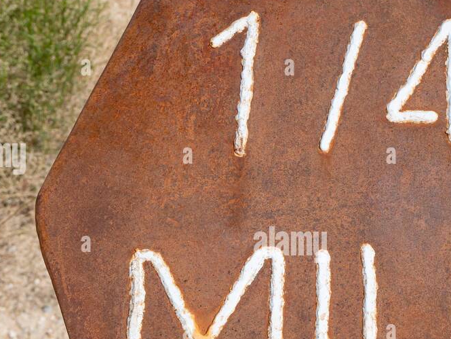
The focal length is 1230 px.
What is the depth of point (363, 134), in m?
0.399
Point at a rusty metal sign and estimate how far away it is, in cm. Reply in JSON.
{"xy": [345, 251], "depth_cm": 39.2}
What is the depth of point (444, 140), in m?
0.399
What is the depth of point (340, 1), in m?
0.411
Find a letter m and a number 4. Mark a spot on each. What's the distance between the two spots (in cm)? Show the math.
Letter m: pixel (218, 319), depth ≈ 38.7 cm
Number 4: pixel (419, 70), depth ≈ 40.4 cm
Gap across the image ≈ 10.4 cm
Depth gap = 40.4 - 38.7 = 1.7 cm
Total distance = √(gap across the image² + depth gap²) = √(10.4² + 1.7²) = 10.5 cm
